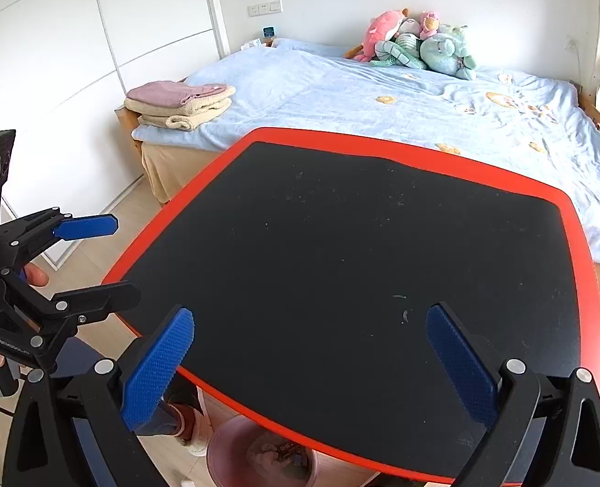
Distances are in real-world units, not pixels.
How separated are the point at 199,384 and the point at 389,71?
50.61 inches

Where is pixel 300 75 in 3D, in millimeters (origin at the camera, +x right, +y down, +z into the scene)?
(0, -705, 1048)

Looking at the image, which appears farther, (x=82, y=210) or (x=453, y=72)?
(x=82, y=210)

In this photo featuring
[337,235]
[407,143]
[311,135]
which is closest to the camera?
[337,235]

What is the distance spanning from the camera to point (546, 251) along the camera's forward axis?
299 millimetres

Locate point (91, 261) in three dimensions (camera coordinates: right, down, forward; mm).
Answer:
(-984, 101, 1076)

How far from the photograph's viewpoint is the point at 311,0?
1192 millimetres

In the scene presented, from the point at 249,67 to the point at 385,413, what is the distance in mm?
1276

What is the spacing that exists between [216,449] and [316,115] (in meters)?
0.884

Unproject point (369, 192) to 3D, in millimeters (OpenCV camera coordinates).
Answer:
(109, -79, 429)

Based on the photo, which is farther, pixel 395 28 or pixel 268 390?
pixel 395 28

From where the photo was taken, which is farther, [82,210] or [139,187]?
[139,187]

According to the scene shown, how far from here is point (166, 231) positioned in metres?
0.433

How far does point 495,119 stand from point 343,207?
0.719m

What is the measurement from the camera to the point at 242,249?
0.386 meters

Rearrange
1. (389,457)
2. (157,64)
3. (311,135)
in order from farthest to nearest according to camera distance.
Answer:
(157,64), (311,135), (389,457)

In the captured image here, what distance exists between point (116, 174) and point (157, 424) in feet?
4.512

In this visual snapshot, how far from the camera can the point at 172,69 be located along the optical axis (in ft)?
4.530

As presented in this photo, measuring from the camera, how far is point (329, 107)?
82.3cm

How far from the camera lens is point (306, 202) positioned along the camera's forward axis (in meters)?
0.430

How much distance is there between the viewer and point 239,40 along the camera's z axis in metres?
1.573

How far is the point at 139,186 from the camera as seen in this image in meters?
1.430

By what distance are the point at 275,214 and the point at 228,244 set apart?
83 millimetres
